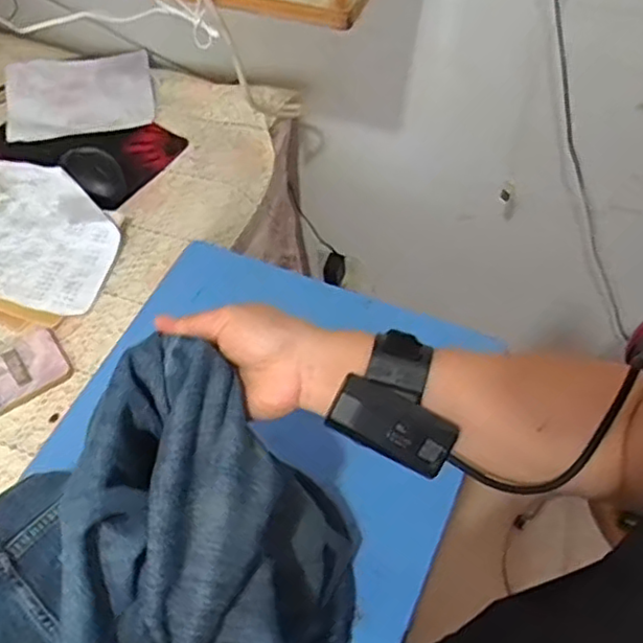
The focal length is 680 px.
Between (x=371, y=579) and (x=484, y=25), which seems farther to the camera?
(x=484, y=25)

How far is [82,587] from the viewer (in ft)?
1.15

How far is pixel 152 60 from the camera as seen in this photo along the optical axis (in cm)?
104.6

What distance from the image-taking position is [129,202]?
0.91m

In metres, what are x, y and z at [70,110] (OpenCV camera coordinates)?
(-0.374, -0.309, 1.024)

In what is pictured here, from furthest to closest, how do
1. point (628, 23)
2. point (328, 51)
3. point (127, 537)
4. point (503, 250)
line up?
point (503, 250) > point (328, 51) > point (628, 23) > point (127, 537)

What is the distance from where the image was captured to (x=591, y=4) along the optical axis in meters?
0.78

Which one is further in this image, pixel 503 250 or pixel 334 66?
pixel 503 250

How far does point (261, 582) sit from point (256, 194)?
0.65m

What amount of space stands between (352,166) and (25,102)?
1.613 feet

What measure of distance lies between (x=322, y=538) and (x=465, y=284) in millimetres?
757

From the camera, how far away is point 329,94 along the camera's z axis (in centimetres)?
99.7

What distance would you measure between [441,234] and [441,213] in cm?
4.6

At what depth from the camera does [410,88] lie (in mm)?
946

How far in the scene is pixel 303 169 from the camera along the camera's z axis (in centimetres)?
114.5

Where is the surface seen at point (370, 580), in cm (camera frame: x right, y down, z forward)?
(4.3, 23.5, 59.6)

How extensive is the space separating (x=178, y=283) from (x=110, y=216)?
5.81 inches

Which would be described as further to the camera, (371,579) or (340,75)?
(340,75)

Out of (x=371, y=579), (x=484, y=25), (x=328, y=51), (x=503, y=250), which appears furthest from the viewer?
(x=503, y=250)

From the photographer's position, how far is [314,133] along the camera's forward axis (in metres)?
1.07

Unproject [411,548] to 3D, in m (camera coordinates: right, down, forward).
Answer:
(0.079, 0.202, 0.591)

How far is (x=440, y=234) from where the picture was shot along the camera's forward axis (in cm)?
112.8

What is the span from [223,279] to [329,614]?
39.8cm
